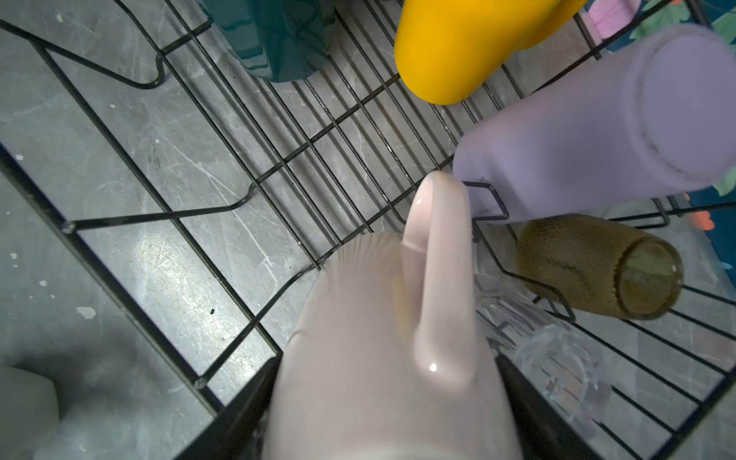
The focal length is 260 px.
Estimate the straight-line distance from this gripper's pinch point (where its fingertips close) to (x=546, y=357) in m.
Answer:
0.102

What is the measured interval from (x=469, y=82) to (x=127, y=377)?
0.343m

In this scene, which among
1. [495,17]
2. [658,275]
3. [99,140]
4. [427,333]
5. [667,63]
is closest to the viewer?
[427,333]

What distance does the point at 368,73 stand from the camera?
0.224 m

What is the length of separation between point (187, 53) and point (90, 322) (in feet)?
0.706

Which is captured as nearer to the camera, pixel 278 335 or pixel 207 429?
pixel 207 429

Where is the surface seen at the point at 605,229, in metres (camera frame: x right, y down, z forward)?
(0.148, 0.005, 0.173)

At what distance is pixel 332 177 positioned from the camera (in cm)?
21.9

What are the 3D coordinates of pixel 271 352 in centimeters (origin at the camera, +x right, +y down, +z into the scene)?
(-9.9, 10.8, 22.5)

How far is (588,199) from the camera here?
13.1 cm

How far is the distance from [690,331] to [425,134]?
380 millimetres

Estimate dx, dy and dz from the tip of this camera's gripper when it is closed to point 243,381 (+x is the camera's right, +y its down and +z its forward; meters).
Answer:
(-0.121, 0.079, 0.128)

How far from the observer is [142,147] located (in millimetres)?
206

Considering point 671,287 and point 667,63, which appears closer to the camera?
point 667,63

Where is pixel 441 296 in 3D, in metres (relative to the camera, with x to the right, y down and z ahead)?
(0.014, 0.018, 0.065)

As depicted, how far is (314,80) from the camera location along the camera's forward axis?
0.720ft

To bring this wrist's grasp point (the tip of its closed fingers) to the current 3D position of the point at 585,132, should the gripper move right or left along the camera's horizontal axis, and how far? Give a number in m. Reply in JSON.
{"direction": "right", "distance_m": 0.087}

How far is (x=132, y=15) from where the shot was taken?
0.622ft

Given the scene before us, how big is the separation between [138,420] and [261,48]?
28.5cm

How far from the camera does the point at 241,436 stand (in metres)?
0.066

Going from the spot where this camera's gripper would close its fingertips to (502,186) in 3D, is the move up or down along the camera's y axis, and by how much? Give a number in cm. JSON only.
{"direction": "up", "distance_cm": 7.2}

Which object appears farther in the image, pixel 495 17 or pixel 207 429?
pixel 495 17

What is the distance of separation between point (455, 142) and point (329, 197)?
0.119 metres

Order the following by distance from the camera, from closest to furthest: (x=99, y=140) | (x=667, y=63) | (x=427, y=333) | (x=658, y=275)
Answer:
1. (x=427, y=333)
2. (x=667, y=63)
3. (x=658, y=275)
4. (x=99, y=140)

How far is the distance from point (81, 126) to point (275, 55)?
0.562 ft

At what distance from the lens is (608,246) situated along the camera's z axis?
163mm

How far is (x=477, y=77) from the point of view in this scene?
0.588 ft
